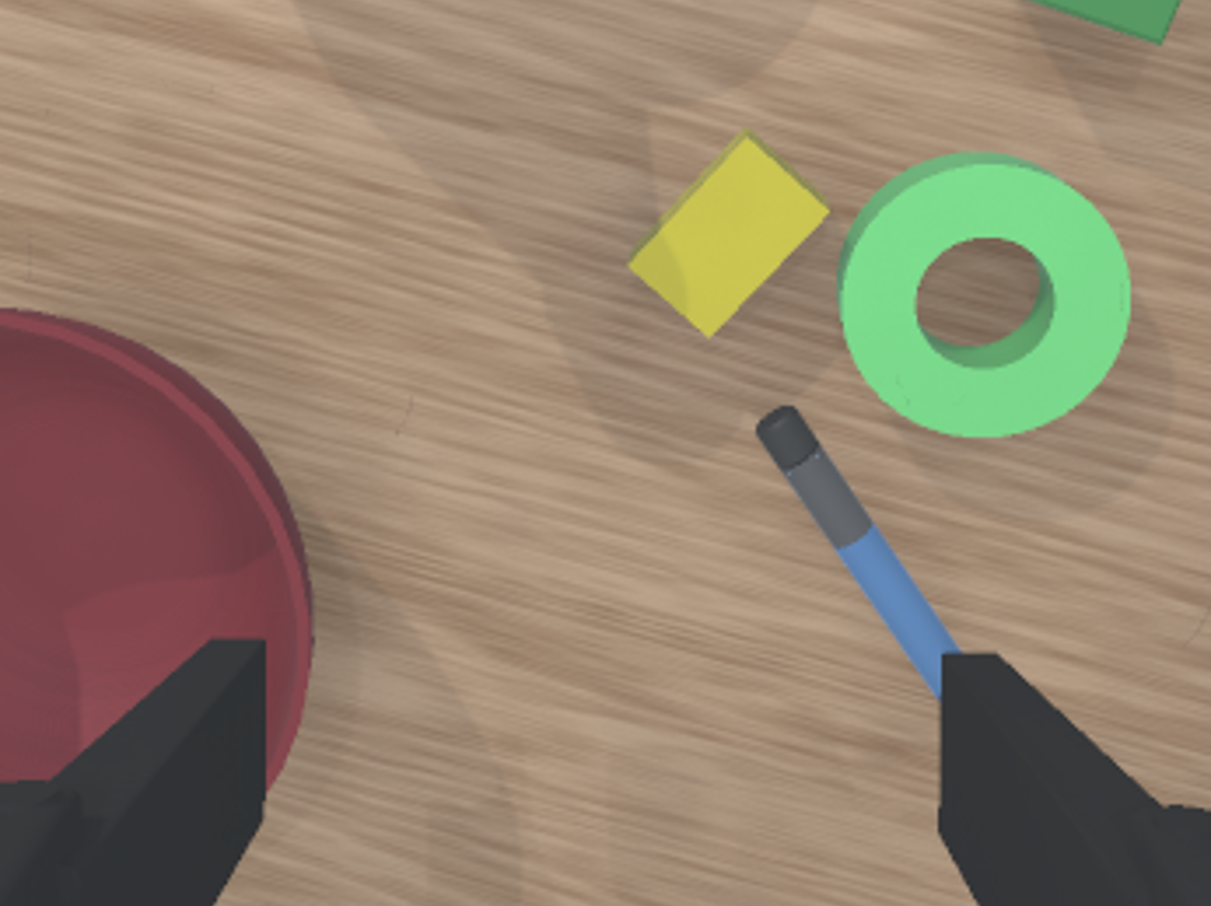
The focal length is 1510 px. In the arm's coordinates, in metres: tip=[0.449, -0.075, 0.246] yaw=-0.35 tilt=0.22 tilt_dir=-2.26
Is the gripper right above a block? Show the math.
Block: at (729, 232)
Where the gripper would land: (675, 256)
Gap right in the image ≈ 0.012 m
Gap up in the image ≈ 0.007 m
Image right, in the arm's axes = (cos(yaw), sin(yaw)) = (cos(-0.35), sin(-0.35)) = (0.939, -0.343)
Image up, in the arm's axes = (-sin(yaw), cos(yaw)) = (0.343, 0.939)
Move = gap right × image right + gap up × image up = 0.012 × (0.939, -0.343) + 0.007 × (0.343, 0.939) = (0.014, 0.002) m
Target = tip + move = (0.449, -0.075) + (0.014, 0.002) = (0.463, -0.073) m
Length of the move = √(0.014² + 0.002²) = 0.014 m
Lined up (within 0.02 m)? 0.014 < 0.02, so yes
